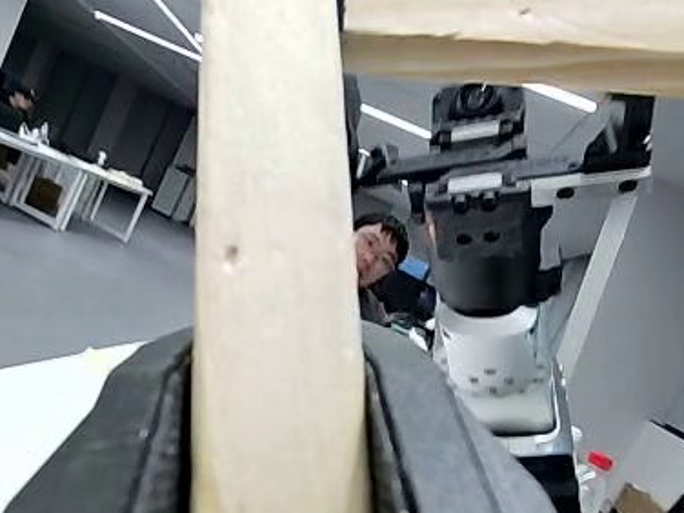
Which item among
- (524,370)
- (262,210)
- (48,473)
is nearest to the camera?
(48,473)

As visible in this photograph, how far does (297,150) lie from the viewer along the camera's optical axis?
8.2cm

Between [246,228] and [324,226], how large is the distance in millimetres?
11

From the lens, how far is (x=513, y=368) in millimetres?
319

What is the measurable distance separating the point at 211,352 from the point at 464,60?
8.3 centimetres

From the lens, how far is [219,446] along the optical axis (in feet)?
0.204

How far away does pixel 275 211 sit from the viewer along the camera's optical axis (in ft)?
0.254

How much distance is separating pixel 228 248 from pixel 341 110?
0.028 m

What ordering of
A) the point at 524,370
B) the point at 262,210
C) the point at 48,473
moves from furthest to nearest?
the point at 524,370 → the point at 262,210 → the point at 48,473

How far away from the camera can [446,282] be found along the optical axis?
307 millimetres

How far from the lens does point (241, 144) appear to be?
0.268ft

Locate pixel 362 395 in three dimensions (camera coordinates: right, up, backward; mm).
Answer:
(3, -17, -67)

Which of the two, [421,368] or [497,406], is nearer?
[421,368]

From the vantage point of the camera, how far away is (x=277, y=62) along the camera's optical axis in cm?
8.9

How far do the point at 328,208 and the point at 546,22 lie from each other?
2.73 inches

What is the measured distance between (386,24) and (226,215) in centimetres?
5.9

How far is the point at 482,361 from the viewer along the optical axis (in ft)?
1.058

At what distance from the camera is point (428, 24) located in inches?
4.52

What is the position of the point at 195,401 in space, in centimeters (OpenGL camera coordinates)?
(-1.8, -1.8, -6.6)

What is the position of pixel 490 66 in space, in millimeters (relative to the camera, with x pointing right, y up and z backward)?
(30, 38, -119)

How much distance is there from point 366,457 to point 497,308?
0.256 meters

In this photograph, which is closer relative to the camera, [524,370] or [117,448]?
[117,448]
